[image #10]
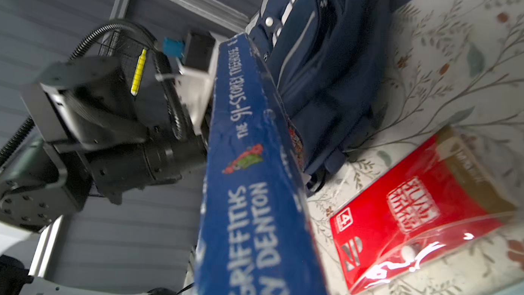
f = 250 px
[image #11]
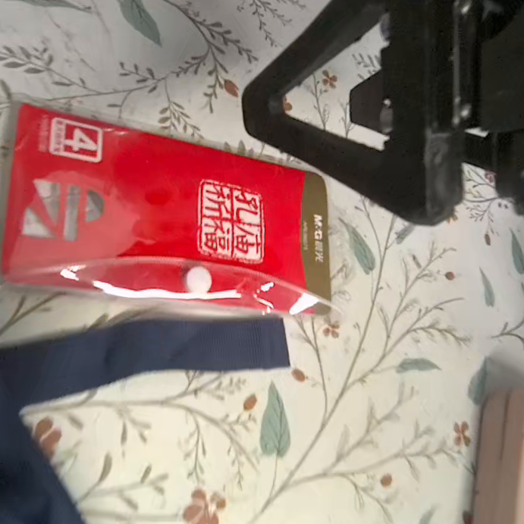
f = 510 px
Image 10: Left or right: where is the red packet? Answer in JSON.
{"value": "right"}
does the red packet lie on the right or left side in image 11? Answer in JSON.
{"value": "left"}
